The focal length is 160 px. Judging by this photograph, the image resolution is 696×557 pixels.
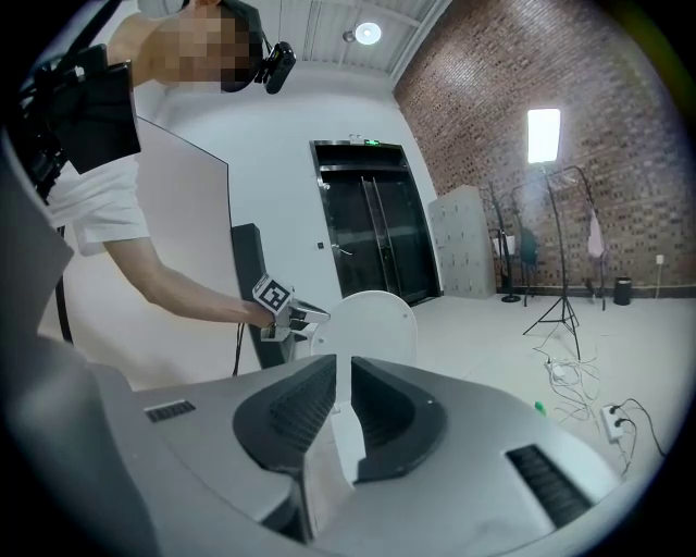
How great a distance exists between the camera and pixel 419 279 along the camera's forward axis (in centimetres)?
305.8

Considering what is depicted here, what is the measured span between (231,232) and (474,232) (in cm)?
302.6

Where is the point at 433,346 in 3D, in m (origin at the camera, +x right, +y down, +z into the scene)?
(0.917, 0.711, 1.454)

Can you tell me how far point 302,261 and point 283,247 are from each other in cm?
36.0

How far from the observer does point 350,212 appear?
2.731 m

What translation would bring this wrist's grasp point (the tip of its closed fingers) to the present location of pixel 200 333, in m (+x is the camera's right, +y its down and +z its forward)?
(-0.668, 0.221, 0.506)

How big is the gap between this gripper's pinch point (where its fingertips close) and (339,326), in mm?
348

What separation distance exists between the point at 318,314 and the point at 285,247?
215.9 centimetres

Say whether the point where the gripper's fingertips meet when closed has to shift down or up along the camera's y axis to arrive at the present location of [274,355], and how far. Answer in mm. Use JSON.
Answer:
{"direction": "down", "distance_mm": 464}

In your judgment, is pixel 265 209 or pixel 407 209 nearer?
pixel 265 209

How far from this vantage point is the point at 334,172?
100.62 inches

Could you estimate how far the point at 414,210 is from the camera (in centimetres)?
301.2

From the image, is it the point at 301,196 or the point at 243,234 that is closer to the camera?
the point at 243,234

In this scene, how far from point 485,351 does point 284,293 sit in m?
1.627

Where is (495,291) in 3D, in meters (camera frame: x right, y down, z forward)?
(2.578, 0.253, 2.163)

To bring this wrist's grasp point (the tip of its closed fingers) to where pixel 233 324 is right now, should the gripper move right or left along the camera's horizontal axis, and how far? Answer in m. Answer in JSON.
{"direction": "left", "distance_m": 0.619}

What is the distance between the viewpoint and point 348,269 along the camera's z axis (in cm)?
269.5

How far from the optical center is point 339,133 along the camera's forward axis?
2.562 m

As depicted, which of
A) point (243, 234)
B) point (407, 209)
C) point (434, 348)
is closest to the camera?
point (243, 234)

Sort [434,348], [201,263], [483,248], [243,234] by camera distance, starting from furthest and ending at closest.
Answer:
1. [483,248]
2. [434,348]
3. [243,234]
4. [201,263]

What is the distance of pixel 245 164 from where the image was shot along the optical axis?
85.60 inches

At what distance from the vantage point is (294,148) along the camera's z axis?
2369 mm

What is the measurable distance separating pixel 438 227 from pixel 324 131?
2.835 meters

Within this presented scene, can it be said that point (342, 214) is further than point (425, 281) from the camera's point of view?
No

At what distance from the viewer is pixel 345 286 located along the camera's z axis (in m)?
2.598

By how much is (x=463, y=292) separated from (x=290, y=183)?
3447mm

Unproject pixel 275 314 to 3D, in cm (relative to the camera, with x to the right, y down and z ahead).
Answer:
(-14.3, 8.4, 33.3)
